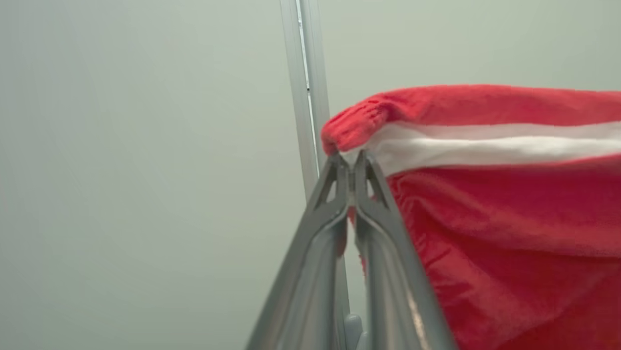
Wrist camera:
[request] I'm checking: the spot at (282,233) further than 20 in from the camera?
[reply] yes
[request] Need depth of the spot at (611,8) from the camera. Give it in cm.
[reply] About 77.8 cm from the camera.
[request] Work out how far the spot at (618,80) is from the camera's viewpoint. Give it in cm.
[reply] Somewhere near 82.4 cm.
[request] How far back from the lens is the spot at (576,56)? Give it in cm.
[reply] Roughly 78.0 cm.
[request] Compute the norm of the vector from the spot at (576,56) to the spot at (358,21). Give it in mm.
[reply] Straight line: 640 mm.
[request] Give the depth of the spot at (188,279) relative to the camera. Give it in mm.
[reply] Roughly 666 mm.
